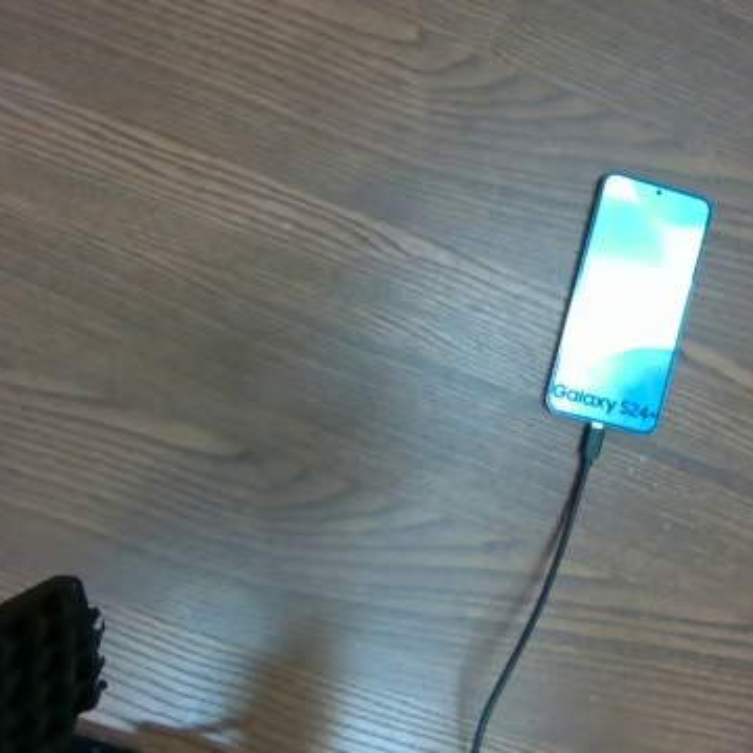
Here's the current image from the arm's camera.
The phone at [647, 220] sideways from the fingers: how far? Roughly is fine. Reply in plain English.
Seen from the wrist camera, the phone at [647, 220] is offset from the fingertips by 0.14 meters to the right.
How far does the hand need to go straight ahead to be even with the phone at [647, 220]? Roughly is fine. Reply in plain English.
Along the gripper's pointing direction, the phone at [647, 220] lies ahead of the fingertips by 0.36 meters.
